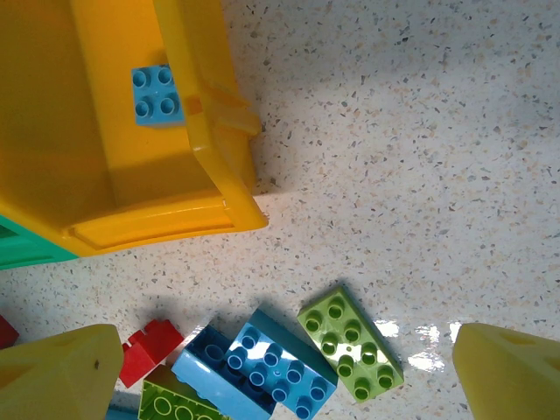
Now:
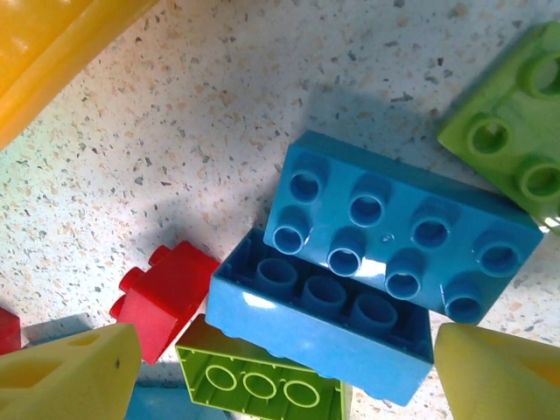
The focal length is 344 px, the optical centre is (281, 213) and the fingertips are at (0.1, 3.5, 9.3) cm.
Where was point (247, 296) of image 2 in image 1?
[197, 362]
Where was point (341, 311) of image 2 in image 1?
[239, 381]
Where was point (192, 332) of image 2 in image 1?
[155, 373]
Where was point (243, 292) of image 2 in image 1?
[196, 360]
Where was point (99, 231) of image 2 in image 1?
[115, 297]
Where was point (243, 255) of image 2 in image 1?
[200, 339]
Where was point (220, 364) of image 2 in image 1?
[165, 397]
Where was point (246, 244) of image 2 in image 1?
[202, 334]
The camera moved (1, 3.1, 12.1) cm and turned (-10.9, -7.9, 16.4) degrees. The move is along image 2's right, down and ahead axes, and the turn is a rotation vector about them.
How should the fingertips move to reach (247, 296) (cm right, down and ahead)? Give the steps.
Same point in image 1: (197, 362)
Lens distortion: small
Without the rotation = (197, 362) rotated by (10.9, 7.9, -16.4) degrees = (282, 298)
Disparity in x = 282 - 247 = 35 px
Pixels from centre = 282 - 281 = 1 px
Depth = (focal length · move right - pixels from centre · move ahead) / disparity = (344 · 1 - 1 · 12.1) / 35 = (344 - 12.1) / 35 = 331.9 / 35 = 9.5 cm
Right of the camera = (x - centre x) · depth / focal length = (247 - 281) · 9.5 / 344 = -0.9 cm
Down from the camera = (y - centre y) · depth / focal length = (296 - 213) · 9.5 / 344 = 2.3 cm
From the fingertips = (right, down, depth) - fingertips = (-0.9, 2.3, 9.5) - (0.1, 3.5, 9.3) = (-1.0, -1.2, 0.2) cm
Between the fingers? maybe
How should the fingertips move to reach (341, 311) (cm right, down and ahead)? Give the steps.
Same point in image 1: (239, 381)
Lens distortion: small
Without the rotation = (239, 381) rotated by (10.9, 7.9, -16.4) degrees = (324, 305)
Disparity in x = 324 - 341 = -17 px
Pixels from centre = 324 - 281 = 43 px
Depth = (focal length · move right - pixels from centre · move ahead) / disparity = (344 · 1 - 43 · 12.1) / (-17) = (344 - 520.3) / (-17) = -176.3 / (-17) = 10.4 cm
Right of the camera = (x - centre x) · depth / focal length = (341 - 281) · 10.4 / 344 = 1.8 cm
Down from the camera = (y - centre y) · depth / focal length = (311 - 213) · 10.4 / 344 = 3.0 cm
From the fingertips = (right, down, depth) - fingertips = (1.8, 3.0, 10.4) - (0.1, 3.5, 9.3) = (1.7, -0.5, 1.1) cm
Between the fingers? maybe
